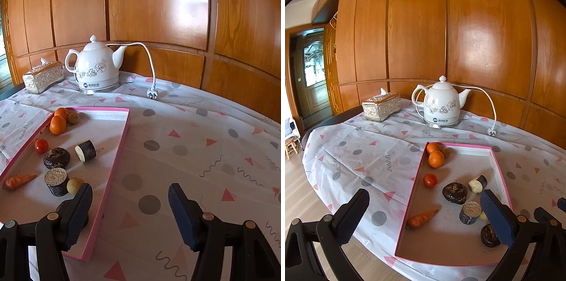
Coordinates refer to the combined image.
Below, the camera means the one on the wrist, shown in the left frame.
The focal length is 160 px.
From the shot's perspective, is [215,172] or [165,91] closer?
[215,172]

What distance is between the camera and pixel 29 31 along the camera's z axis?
62.7cm

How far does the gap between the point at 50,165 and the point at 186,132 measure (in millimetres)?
274

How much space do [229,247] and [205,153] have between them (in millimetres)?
178

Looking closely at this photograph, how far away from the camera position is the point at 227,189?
22.1cm

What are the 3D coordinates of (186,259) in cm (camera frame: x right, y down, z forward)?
(5.7, 14.0, 13.8)

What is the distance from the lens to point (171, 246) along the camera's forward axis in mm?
152

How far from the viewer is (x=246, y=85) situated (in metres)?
0.377

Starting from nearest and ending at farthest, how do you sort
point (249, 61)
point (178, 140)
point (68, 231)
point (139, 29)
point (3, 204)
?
point (68, 231)
point (3, 204)
point (178, 140)
point (249, 61)
point (139, 29)

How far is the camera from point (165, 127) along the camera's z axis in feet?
1.093

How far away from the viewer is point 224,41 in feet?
1.105

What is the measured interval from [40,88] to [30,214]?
1.769 feet

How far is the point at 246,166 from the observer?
0.852 feet

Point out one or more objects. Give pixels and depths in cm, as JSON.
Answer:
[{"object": "patterned cloth", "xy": [221, 150], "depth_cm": 29.3}]

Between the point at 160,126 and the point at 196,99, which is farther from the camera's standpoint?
the point at 196,99

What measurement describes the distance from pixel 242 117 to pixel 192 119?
0.580ft

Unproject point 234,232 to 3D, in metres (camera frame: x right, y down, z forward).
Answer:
(0.054, 0.050, 0.063)

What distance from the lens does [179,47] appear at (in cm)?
42.1
